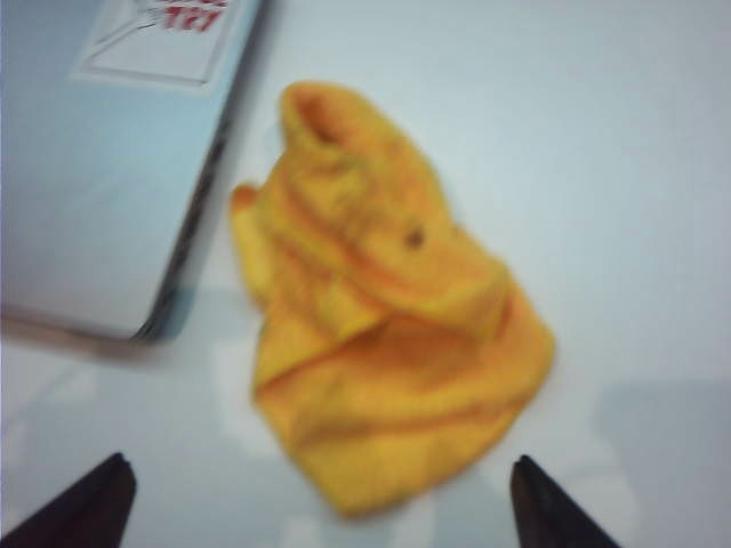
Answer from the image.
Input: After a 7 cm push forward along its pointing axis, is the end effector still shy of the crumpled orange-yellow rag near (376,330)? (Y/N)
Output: Y
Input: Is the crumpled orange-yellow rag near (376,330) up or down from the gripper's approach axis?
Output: down
